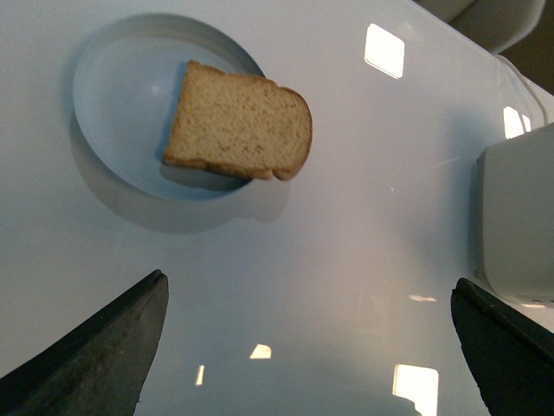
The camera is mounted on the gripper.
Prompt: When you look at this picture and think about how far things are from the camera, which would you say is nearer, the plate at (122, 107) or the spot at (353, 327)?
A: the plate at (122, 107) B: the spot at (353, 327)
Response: A: the plate at (122, 107)

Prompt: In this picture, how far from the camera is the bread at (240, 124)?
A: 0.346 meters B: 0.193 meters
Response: A: 0.346 meters

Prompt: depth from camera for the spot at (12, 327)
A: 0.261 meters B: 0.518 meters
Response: A: 0.261 meters

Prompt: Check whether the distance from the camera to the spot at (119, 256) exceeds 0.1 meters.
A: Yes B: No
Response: A: Yes

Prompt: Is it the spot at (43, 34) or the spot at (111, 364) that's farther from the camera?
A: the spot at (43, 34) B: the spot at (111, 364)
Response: A: the spot at (43, 34)

